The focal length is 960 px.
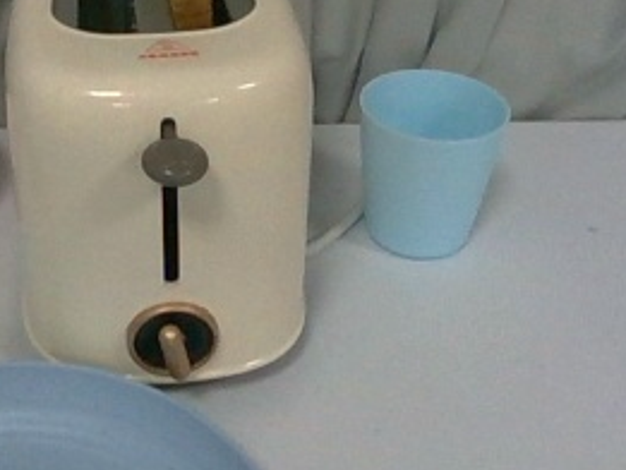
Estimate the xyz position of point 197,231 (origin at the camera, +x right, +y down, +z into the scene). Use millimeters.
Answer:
(-46, -1, 384)

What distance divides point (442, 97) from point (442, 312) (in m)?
0.12

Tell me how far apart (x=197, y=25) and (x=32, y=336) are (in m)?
0.16

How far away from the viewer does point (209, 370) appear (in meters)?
0.43

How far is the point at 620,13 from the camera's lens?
2.022 ft

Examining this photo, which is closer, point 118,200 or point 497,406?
point 118,200

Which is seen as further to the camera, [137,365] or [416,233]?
[416,233]

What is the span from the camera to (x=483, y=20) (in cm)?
59.0

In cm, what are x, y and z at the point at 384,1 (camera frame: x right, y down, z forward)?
(4.2, -14.0, 57.5)

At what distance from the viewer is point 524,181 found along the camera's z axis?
24.17 inches

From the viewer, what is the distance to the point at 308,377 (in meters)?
0.46

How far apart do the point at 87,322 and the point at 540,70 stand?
1.195 feet

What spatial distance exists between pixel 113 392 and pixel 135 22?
15.8cm

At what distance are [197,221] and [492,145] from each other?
0.18 metres

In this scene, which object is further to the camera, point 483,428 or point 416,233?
point 416,233

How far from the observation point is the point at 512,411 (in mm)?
463

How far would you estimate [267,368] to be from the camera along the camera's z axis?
0.46 metres

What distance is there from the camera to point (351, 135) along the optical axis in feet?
2.10

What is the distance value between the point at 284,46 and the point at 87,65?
80 millimetres

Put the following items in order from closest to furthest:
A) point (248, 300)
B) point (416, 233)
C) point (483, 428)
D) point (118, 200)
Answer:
point (118, 200) → point (248, 300) → point (483, 428) → point (416, 233)

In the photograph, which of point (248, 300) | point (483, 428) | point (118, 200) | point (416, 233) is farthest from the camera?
point (416, 233)

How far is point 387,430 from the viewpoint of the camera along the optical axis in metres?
0.44

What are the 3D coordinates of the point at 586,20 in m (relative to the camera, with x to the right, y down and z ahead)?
(0.164, -0.132, 0.609)
